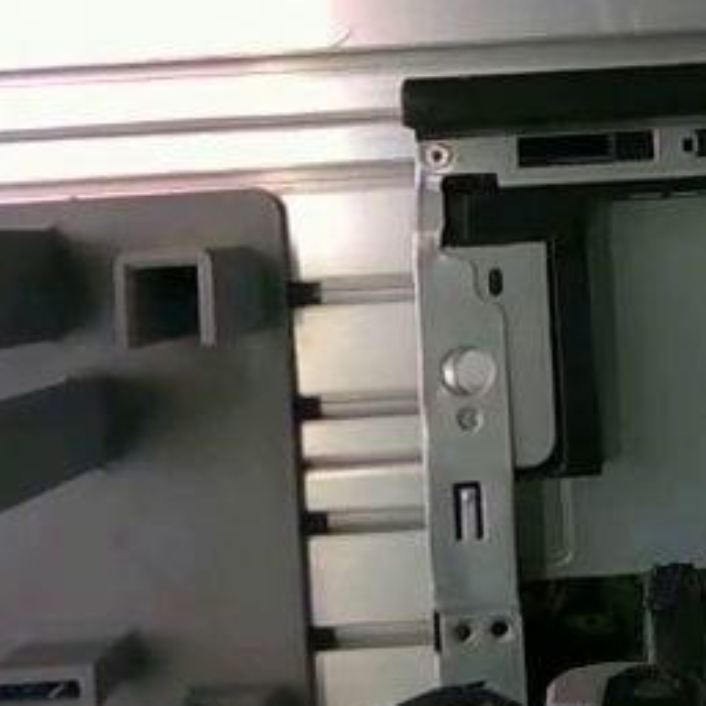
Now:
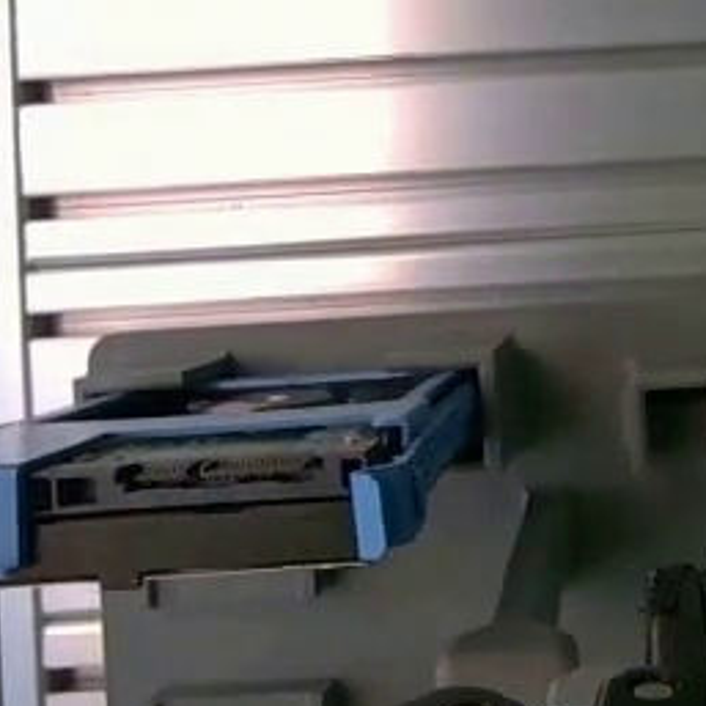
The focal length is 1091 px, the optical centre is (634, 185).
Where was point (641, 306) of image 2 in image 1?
[186, 198]
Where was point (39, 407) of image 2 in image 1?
out of view
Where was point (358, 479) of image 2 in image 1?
out of view
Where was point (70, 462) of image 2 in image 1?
out of view
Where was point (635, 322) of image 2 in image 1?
[180, 214]
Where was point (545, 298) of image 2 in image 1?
[99, 192]
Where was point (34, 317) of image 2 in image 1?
out of view
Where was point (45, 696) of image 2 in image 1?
out of view
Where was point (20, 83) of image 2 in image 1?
out of view
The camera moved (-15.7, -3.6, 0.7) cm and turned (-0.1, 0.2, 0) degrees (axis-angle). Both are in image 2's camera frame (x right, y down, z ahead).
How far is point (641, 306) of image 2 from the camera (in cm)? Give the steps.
Match in image 1: (186, 198)
Lens distortion: small
Corrected for the turn = (186, 198) rotated by (0.1, -0.2, 0) degrees = (182, 196)
Disparity in x = 182 - 641 = -459 px
Pixels from centre = 182 - 634 = -452 px
Depth = (focal length * move right - pixels from centre * move ahead) / disparity = (1091 * (-15.7) - (-452) * 0.7) / (-459) = (-17128.7 - (-316.4)) / (-459) = -16812.3 / (-459) = 36.6 cm
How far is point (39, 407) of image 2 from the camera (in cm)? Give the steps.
Match in image 1: out of view, so can't triangulate
Depth ~ 36.2 cm
